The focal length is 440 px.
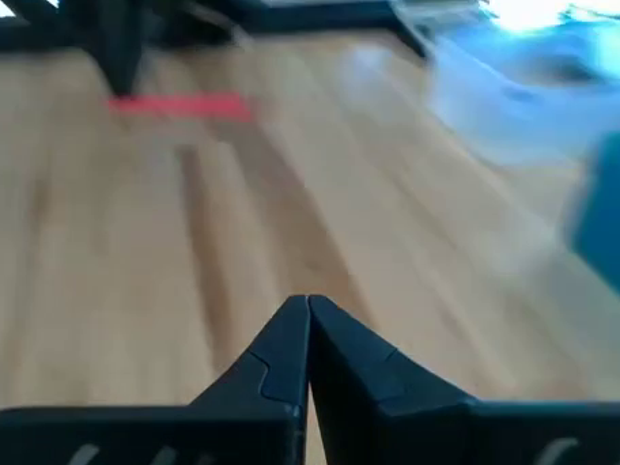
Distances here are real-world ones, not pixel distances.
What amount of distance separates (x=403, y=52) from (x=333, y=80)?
12.0 centimetres

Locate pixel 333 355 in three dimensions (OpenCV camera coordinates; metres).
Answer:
(0.004, 0.022, 0.078)

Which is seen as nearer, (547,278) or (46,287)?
(46,287)

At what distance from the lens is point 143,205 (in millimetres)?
290

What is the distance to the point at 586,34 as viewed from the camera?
0.45 metres

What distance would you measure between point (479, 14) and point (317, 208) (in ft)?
1.33

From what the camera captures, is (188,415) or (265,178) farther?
(265,178)

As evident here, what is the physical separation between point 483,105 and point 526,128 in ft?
0.11

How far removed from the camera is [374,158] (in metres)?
0.35

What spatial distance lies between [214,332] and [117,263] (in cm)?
7.8

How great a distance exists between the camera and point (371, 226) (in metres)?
0.29

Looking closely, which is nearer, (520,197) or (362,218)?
(362,218)

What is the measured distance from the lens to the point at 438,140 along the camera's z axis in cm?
38.1

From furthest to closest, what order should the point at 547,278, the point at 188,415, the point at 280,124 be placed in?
the point at 280,124 → the point at 547,278 → the point at 188,415

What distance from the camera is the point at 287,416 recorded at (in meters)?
0.04

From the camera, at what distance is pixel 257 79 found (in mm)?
446

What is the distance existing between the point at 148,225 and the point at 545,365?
0.778 feet

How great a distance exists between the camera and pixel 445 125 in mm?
397

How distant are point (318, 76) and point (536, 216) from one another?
0.25 metres

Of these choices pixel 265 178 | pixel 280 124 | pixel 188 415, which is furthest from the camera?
pixel 280 124

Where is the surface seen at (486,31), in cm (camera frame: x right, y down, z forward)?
(15.8, -18.2, 41.6)

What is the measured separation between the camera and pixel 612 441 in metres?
0.04

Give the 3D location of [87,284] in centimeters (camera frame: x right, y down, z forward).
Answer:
(-12.5, 3.0, 23.7)
